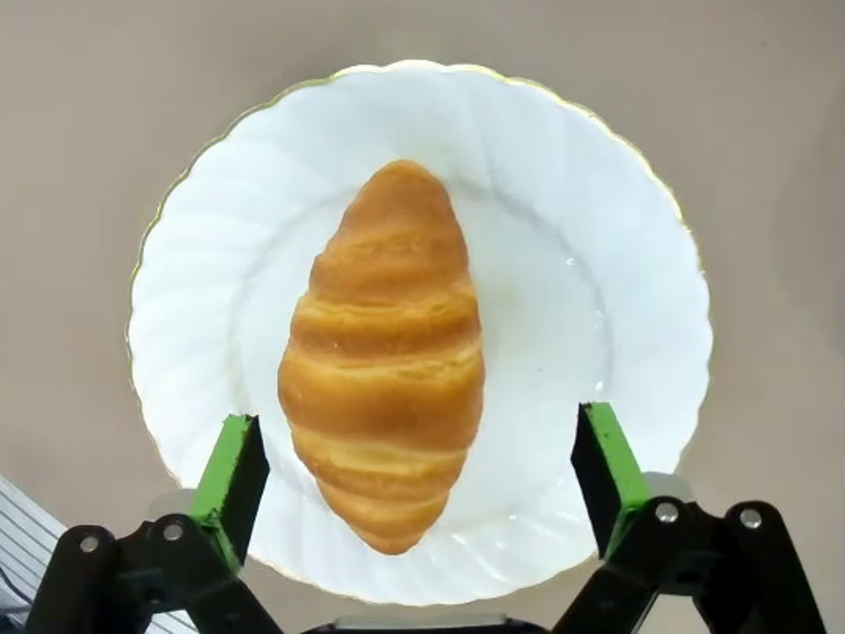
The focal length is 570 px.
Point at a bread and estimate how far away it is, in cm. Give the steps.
Location: (380, 349)
Edges: (290, 330), (483, 379)
Apparent size = √((483 − 290)² + (379 − 330)²) = 199 px
Actual size ≈ 6.4 cm
Distance = focal length × actual size / apparent size = 570 × 6.4 / 199 = 18.3 cm
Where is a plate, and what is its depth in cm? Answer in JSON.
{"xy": [604, 234], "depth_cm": 18.5}
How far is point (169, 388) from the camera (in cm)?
21.0
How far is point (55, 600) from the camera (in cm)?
7.3
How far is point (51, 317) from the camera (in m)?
0.222
